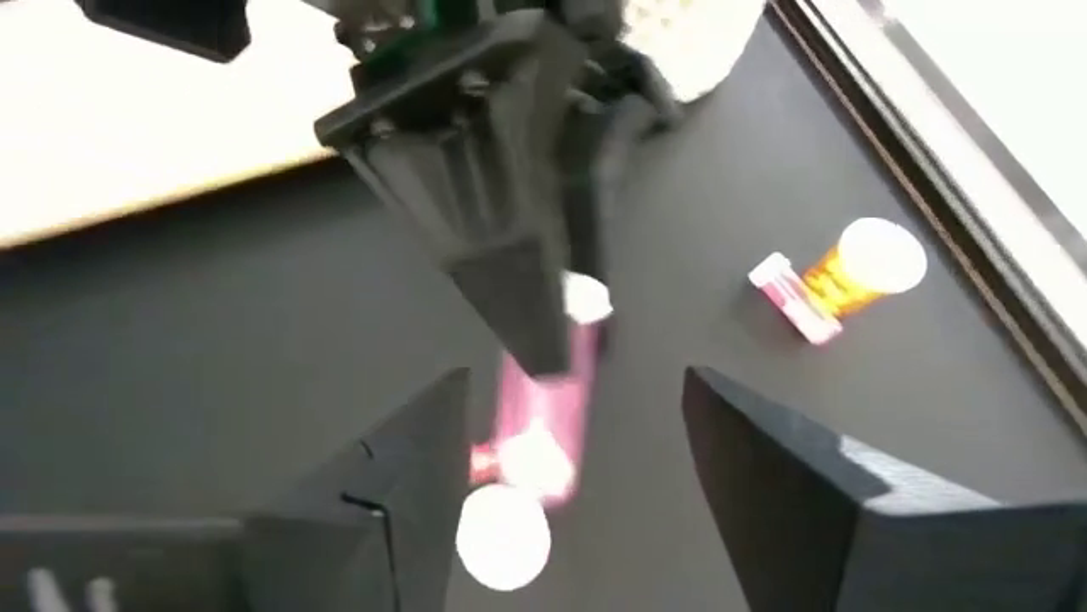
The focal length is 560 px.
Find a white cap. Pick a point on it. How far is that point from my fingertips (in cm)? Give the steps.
Where the fingertips would meet: at (594, 399), depth ≈ 10.9 cm
White cap: at (880, 252), depth ≈ 33.7 cm
Ahead = object depth - fingertip depth = 33.7 - 10.9 = 22.8 cm
Right of the fingertips ≈ 19.9 cm
Down from the fingertips ≈ -5.1 cm
Straight-line distance = √(ahead² + right² + down²) = √(22.8² + 19.9² + (-5.1)²) = 30.7 cm
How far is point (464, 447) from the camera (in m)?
0.099
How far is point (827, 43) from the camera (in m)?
0.457
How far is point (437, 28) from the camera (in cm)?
11.0
